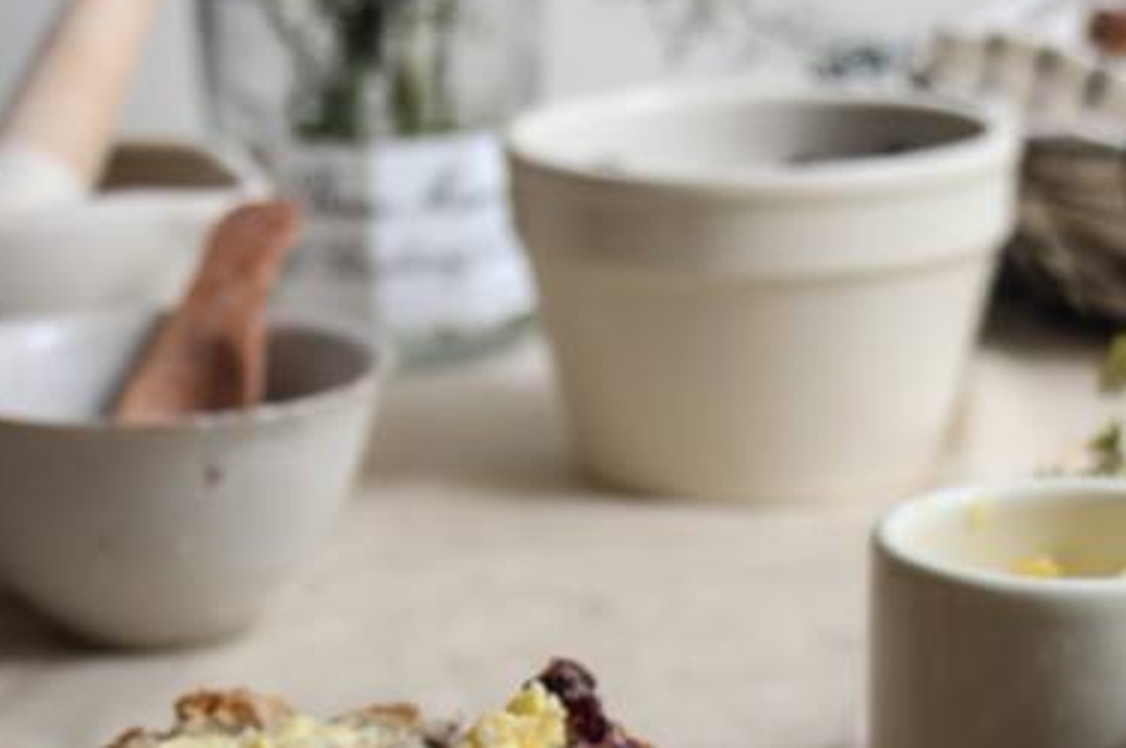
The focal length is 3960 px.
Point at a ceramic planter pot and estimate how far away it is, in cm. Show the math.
Pixel: (762, 282)
Edge pixels: (540, 288), (995, 264)
Size in the image = √((995 − 540)² + (288 − 264)²) = 456 px
Real size ≈ 9.9 cm
Depth = focal length × real size / size in the image = 3960 × 9.9 / 456 = 86.0 cm
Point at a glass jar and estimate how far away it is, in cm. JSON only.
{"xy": [384, 112], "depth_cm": 95.5}
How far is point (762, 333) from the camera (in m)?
0.850
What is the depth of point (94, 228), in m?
0.838
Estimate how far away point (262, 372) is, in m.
0.811
